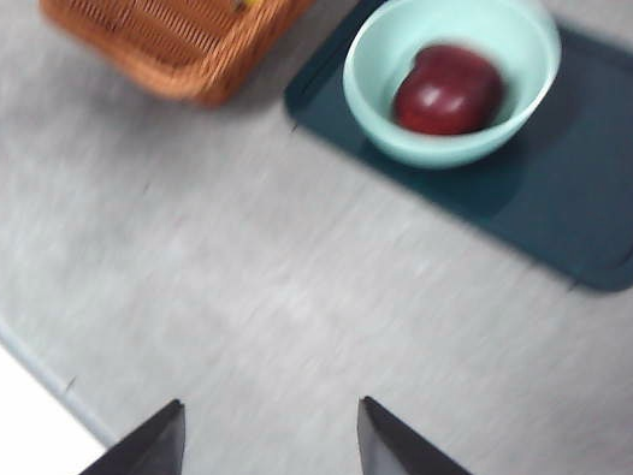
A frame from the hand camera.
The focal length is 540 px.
[request] How far should the fingers shift up or down, in the wrist frame, to be in line with the teal bowl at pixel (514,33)?
A: down: 9.7 centimeters B: up: 9.7 centimeters
[reply] B
[request] What is the fingertip distance to the dark tray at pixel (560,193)?
A: 10.3 centimeters B: 6.1 centimeters C: 17.4 centimeters D: 29.5 centimeters
[reply] D
[request] How far must you still advance to be level with the brown wicker basket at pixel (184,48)?
A: 39.1 centimeters B: 23.0 centimeters C: 66.3 centimeters D: 13.5 centimeters
[reply] A
[request] Quick check: fingertips to the teal bowl, along the approach axis, how far?
A: 5.9 centimeters B: 27.4 centimeters C: 12.7 centimeters D: 58.9 centimeters
[reply] B
[request] How far left/right must the TCP travel to sit in line with the teal bowl?
A: right: 15.5 centimeters B: left: 15.5 centimeters
[reply] A
[request] Give me the side offset to the brown wicker basket, measured from the fingertips.
A: right: 7.0 centimeters B: left: 7.0 centimeters
[reply] B
